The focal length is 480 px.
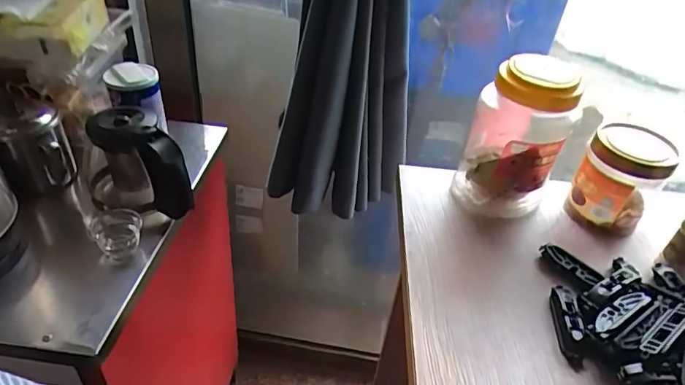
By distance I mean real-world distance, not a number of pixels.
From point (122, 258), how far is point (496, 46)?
884 mm

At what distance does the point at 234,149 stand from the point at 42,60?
500 millimetres

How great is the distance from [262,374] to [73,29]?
2.976ft

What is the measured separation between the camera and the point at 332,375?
3.905 feet

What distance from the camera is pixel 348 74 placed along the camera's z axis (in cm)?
66.5

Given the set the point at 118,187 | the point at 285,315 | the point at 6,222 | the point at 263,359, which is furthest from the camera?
the point at 285,315

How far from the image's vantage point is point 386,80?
64.5 cm

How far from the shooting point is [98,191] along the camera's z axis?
57.2cm

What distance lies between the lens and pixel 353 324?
4.172 feet

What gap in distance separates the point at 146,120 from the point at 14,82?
18.7cm

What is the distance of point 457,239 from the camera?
1.802ft

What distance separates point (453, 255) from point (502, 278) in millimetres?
57

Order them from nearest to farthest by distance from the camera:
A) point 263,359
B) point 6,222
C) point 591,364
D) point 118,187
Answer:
point 591,364 → point 6,222 → point 118,187 → point 263,359

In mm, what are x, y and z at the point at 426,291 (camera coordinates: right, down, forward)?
(84, 98, 480)

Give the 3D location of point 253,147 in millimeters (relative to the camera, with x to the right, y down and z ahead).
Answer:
(-187, -94, 1008)

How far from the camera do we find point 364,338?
125.8 cm

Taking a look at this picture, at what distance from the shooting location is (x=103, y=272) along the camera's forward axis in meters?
0.529

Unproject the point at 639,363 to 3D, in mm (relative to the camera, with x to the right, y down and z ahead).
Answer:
(239, 138, 389)

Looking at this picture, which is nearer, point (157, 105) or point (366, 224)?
point (157, 105)

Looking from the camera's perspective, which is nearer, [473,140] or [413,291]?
[413,291]

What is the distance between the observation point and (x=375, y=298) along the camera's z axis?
1248 millimetres

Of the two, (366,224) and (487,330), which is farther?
(366,224)

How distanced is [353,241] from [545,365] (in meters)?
0.853
